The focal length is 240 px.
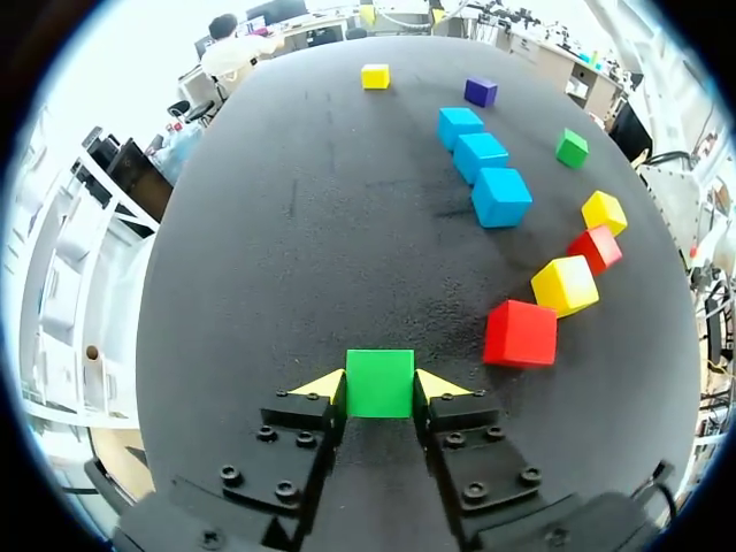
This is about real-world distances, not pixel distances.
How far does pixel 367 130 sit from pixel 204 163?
0.687 ft

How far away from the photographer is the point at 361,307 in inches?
5.49

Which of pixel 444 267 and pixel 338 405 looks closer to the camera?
pixel 338 405

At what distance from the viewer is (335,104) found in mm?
234

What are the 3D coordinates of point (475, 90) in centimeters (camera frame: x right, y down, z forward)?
(11.5, -22.8, 20.4)

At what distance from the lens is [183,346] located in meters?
0.14

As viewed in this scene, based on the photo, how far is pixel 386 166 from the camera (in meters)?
0.18

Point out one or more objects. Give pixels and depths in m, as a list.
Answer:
- red cube (520,335): 0.099 m
- green cube (380,382): 0.100 m

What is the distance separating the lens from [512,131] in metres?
0.20

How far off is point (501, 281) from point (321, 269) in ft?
0.38

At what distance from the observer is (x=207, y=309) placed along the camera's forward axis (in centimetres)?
14.5

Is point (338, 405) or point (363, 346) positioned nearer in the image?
point (338, 405)

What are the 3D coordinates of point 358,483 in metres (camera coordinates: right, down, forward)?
(-0.012, 0.113, 0.100)

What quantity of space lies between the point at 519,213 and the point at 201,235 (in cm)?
25.5

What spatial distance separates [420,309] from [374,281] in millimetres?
32

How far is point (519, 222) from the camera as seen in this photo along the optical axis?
0.486ft

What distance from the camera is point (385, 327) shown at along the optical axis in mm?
134

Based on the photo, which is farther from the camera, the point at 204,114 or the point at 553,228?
the point at 204,114
